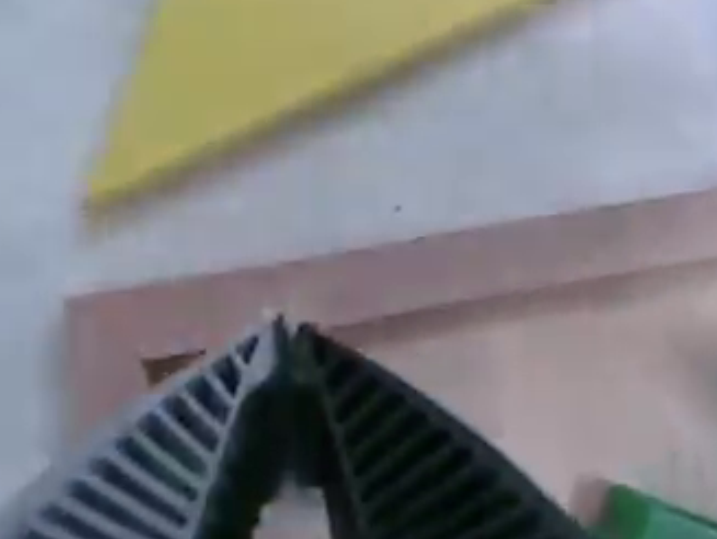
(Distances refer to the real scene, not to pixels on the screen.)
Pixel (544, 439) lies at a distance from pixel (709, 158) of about 5 centimeters.
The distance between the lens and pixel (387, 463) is 10 centimeters.
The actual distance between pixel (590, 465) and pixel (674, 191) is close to 4 centimeters.
